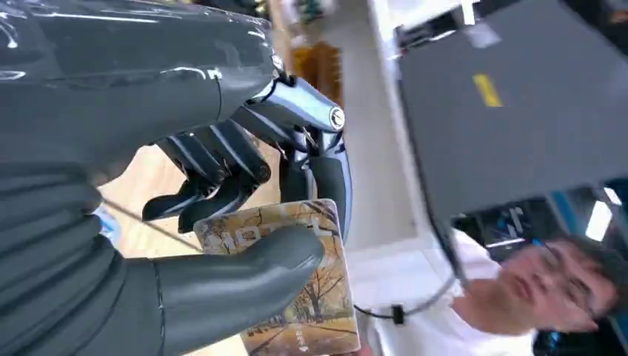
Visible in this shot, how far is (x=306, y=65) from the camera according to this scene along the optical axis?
73.5 cm

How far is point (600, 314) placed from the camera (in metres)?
0.472

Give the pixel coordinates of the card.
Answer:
(323, 302)

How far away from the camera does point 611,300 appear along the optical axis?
18.31 inches
